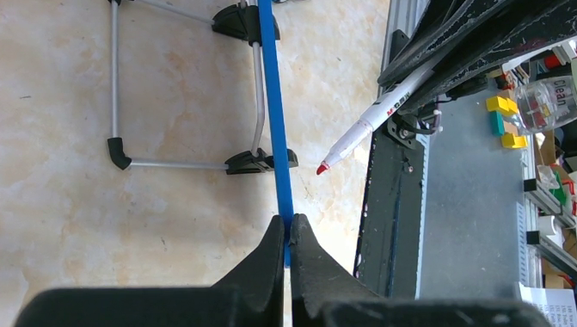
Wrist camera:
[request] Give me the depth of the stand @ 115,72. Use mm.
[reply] Approx. 307 mm.
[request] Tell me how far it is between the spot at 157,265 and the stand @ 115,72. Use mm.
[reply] Approx. 161 mm.
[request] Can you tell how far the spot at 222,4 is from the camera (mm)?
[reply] Approx. 398 mm.
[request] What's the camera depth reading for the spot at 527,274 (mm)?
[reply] Approx. 752 mm.
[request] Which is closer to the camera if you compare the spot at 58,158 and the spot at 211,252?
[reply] The spot at 58,158.
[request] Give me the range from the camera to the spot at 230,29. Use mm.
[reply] Approx. 387 mm.
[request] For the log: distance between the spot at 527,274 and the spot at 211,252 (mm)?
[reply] Approx. 721 mm.
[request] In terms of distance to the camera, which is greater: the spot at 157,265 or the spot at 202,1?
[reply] The spot at 202,1.
